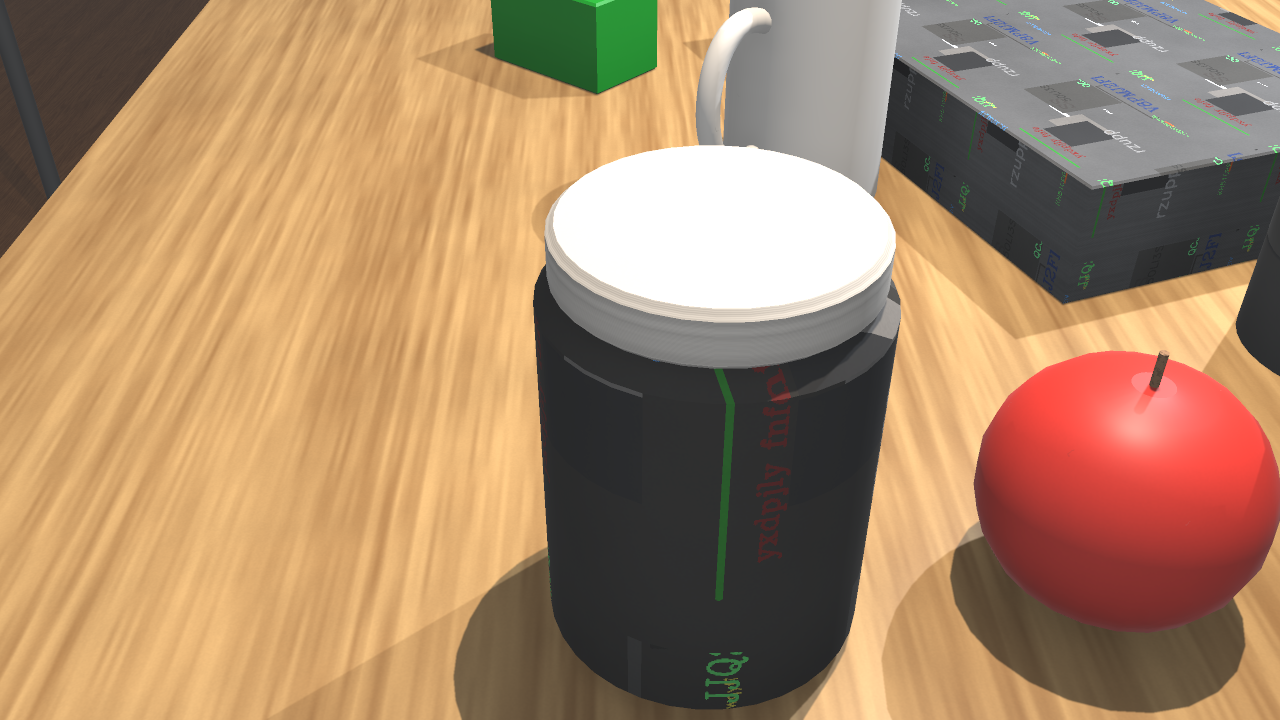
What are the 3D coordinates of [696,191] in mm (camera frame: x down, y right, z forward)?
(-40, 13, 279)

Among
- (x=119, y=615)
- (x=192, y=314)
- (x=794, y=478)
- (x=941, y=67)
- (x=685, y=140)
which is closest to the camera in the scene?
(x=794, y=478)

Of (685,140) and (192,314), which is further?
(685,140)

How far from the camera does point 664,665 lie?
0.295m

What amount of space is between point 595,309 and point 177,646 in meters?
0.168

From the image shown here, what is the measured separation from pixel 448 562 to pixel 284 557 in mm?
49

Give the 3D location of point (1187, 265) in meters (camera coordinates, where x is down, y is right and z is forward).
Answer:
(-0.039, 0.224, 0.483)

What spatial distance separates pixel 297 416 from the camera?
16.13 inches

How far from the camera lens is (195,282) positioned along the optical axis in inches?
18.93

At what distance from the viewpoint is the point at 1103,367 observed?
0.315 metres

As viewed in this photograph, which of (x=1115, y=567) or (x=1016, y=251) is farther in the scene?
(x=1016, y=251)

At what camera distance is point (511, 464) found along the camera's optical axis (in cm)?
38.9

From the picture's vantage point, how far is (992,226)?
0.502 metres

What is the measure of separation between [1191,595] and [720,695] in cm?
12.1

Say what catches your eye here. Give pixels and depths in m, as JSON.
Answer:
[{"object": "mug", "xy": [803, 81], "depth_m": 0.487}]

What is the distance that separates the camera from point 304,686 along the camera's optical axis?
12.43 inches

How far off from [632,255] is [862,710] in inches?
5.53

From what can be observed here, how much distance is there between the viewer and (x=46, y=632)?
33.1 cm
